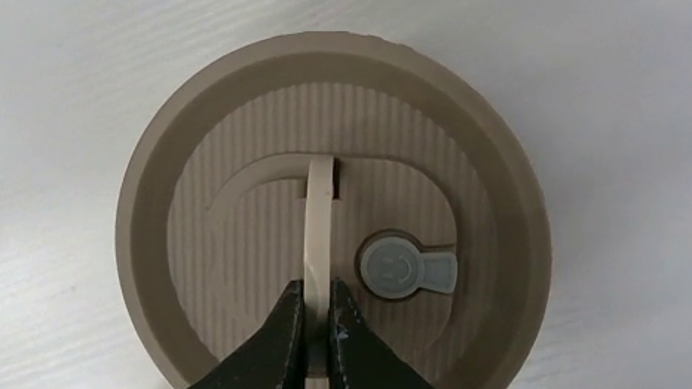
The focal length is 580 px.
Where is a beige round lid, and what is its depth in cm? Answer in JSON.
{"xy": [437, 186], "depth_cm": 14.3}
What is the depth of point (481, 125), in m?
0.14
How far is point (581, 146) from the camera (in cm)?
19.0
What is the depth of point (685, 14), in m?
0.18
